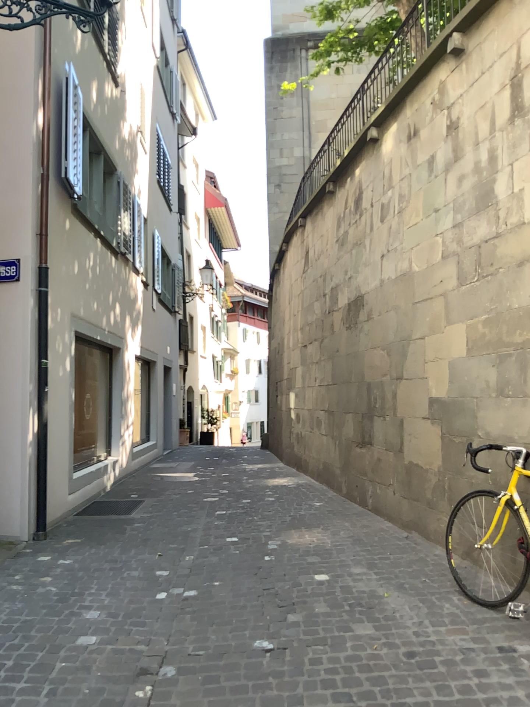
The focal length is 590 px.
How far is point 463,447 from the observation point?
438cm

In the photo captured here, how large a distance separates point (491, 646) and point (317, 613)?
3.19 ft

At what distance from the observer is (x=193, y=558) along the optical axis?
4.61 meters

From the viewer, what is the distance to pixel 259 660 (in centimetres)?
291

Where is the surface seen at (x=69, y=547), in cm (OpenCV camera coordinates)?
(-163, 162, 488)

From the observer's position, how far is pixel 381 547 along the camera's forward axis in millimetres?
4680

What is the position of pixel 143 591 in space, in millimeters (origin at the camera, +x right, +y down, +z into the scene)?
(-810, 1582, 3885)

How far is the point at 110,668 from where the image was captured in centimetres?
286

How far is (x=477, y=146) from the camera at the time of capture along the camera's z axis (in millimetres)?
4355

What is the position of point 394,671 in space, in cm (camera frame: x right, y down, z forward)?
(60, 149, 273)

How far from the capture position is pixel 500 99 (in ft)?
13.3

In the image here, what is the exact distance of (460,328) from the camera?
443 centimetres

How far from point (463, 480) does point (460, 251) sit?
173cm

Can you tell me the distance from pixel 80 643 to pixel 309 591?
1.44m

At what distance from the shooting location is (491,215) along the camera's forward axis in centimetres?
410
